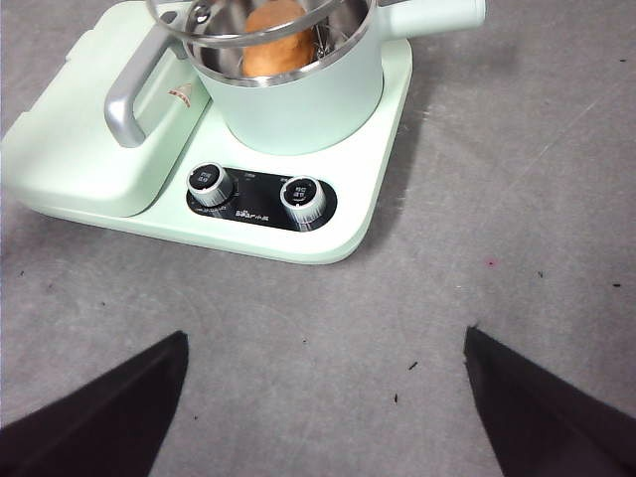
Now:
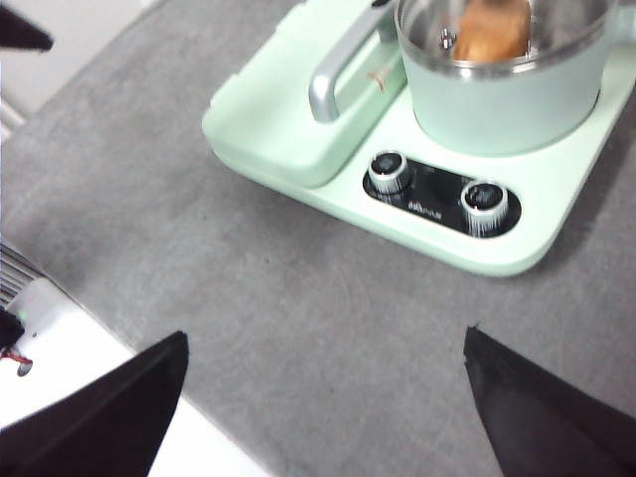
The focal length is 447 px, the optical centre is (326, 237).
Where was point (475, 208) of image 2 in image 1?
[295, 204]
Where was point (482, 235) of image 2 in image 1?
[308, 227]
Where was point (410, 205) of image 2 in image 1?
[238, 213]
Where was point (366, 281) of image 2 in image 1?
[213, 298]
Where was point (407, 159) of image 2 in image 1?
[226, 168]
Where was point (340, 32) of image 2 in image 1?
[134, 52]
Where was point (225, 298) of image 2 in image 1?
[61, 356]
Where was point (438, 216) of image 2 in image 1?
[266, 218]
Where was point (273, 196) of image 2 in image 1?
[99, 232]
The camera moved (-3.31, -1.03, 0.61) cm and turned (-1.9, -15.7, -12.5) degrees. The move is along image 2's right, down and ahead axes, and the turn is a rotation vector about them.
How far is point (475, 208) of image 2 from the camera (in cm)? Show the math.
Same point in image 1: (295, 204)
Lens distortion: small
With the camera's turn undone = (295, 204) rotated by (1.9, 15.7, 12.5) degrees = (428, 196)
Disparity in x = 428 − 475 = -47 px
Pixels from centre = 428 − 326 = 102 px
Depth = (focal length × move right − pixels from centre × move ahead) / disparity = (447 × (-3.31) − 102 × 0.61) / (-47) = (-1479.57 − 62.22) / (-47) = -1541.79 / (-47) = 32.8 cm
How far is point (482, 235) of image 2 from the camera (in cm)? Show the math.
Same point in image 1: (308, 227)
Lens distortion: small
With the camera's turn undone = (308, 227) rotated by (1.9, 15.7, 12.5) degrees = (436, 222)
Disparity in x = 436 − 482 = -46 px
Pixels from centre = 436 − 326 = 110 px
Depth = (focal length × move right − pixels from centre × move ahead) / disparity = (447 × (-3.31) − 110 × 0.61) / (-46) = (-1479.57 − 67.1) / (-46) = -1546.67 / (-46) = 33.6 cm
